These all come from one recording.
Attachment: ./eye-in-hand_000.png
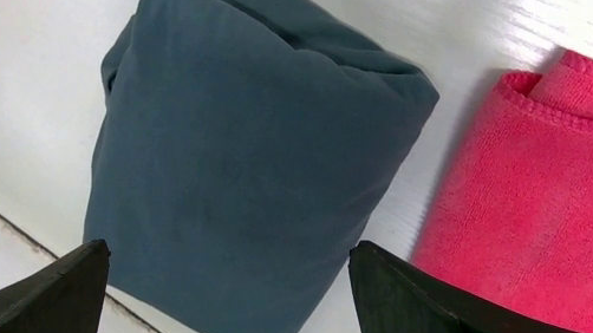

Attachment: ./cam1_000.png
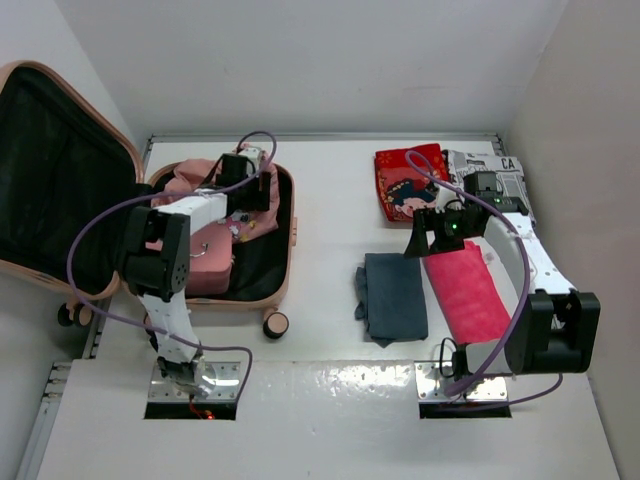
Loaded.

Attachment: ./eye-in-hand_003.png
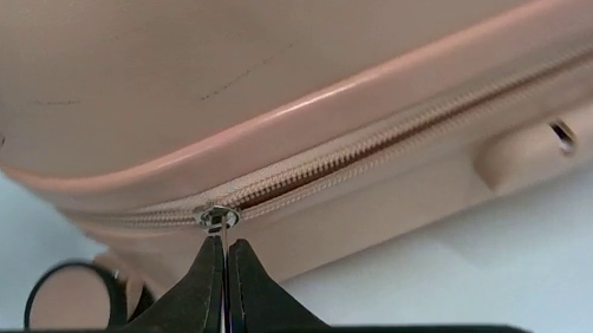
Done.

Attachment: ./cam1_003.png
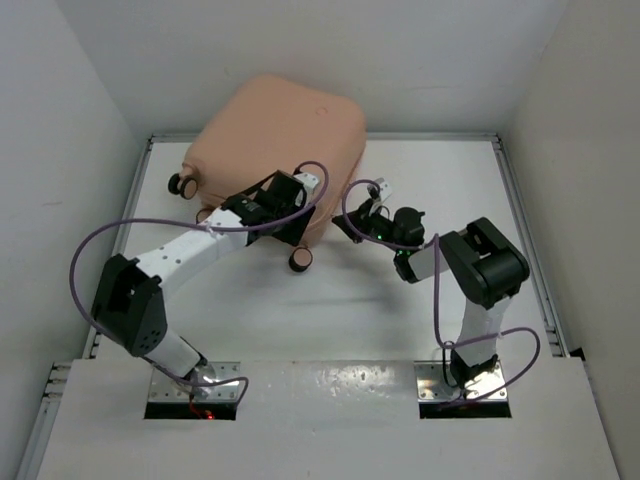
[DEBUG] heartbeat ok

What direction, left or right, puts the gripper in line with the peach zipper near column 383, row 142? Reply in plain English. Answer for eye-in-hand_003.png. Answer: Hmm, right.
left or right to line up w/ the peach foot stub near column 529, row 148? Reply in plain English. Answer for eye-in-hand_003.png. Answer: Should be right.
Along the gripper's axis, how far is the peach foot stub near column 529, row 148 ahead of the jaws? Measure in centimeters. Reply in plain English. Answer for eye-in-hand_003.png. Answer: About 3.8 cm, forward only.
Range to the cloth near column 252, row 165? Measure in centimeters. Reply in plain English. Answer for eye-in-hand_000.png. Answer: About 23.8 cm.
